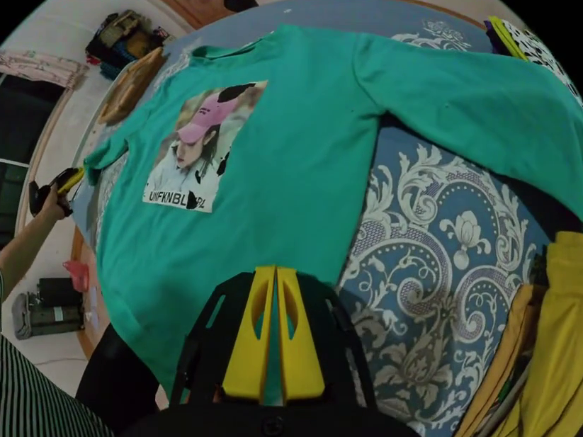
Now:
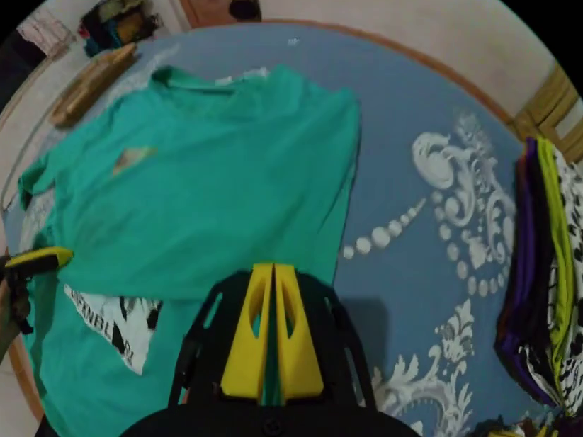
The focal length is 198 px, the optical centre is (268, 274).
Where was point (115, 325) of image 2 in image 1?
[192, 192]
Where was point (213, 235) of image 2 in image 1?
[262, 110]
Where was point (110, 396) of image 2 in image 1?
[179, 258]
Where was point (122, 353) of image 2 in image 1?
[196, 209]
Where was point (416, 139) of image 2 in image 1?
[390, 39]
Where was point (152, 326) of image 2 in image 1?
[222, 175]
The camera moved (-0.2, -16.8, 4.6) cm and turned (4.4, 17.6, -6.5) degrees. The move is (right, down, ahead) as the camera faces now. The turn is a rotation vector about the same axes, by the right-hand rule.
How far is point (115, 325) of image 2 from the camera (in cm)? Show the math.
Same point in image 1: (192, 192)
Lens distortion: too large to triangulate
Estimated depth ≈ 17.5 cm
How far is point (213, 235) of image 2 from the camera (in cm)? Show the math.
Same point in image 1: (262, 110)
Lens distortion: too large to triangulate
Estimated depth ≈ 17.3 cm
